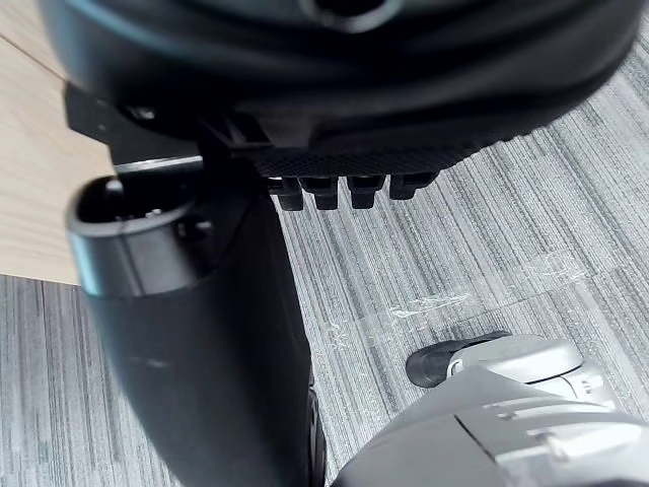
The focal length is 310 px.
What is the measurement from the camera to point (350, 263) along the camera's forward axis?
0.601 m

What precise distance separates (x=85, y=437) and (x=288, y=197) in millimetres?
868

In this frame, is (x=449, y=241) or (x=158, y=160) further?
(x=449, y=241)

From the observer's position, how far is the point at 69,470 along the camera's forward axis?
0.655 m

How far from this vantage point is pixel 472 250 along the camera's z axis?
549 mm

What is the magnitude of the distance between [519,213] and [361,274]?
0.986 ft

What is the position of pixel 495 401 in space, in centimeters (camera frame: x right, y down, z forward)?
(7.7, 7.2, 14.3)

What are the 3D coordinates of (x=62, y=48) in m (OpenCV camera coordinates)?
(-0.037, -0.027, 0.041)

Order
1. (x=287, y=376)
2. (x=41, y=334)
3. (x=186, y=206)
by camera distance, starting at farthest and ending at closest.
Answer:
(x=41, y=334) → (x=287, y=376) → (x=186, y=206)

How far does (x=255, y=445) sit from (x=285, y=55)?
0.228 ft

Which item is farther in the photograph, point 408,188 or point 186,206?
point 408,188

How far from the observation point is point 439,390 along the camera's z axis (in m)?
0.164

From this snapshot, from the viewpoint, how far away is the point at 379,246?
0.592 m

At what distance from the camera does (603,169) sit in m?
0.520

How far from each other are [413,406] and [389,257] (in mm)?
441

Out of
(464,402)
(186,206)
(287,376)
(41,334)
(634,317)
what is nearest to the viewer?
(186,206)

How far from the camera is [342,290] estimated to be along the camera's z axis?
23.41 inches

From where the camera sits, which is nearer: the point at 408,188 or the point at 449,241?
the point at 408,188

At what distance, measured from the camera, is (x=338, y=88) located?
0.047 metres

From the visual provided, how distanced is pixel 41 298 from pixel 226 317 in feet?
3.532

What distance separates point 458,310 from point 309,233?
31.8 cm

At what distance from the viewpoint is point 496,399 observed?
145 mm

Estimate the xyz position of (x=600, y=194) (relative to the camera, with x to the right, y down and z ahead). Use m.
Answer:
(0.458, -0.089, 0.515)
